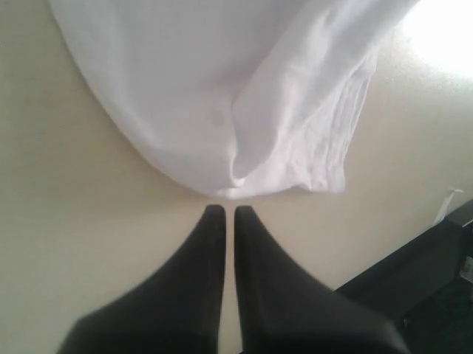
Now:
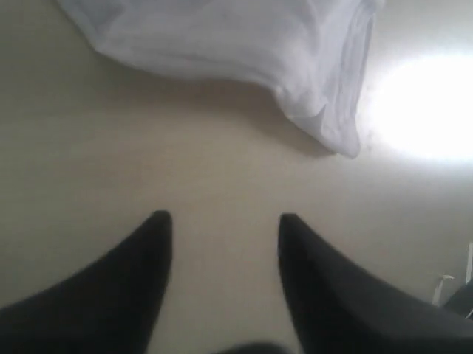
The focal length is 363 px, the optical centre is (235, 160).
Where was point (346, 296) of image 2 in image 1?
on the gripper
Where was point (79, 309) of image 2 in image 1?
on the gripper
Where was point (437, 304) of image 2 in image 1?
on the gripper
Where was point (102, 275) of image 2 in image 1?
on the gripper
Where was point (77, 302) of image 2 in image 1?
on the gripper
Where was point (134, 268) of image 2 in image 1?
on the gripper
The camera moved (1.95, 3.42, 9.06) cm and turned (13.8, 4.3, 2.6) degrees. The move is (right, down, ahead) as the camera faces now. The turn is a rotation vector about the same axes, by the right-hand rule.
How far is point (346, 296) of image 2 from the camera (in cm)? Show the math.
In image 1: it moves with the camera, so can't triangulate
Depth by eye ≈ 6.7 cm
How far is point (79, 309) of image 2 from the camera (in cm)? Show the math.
In image 1: it moves with the camera, so can't triangulate
Depth by eye ≈ 6.2 cm
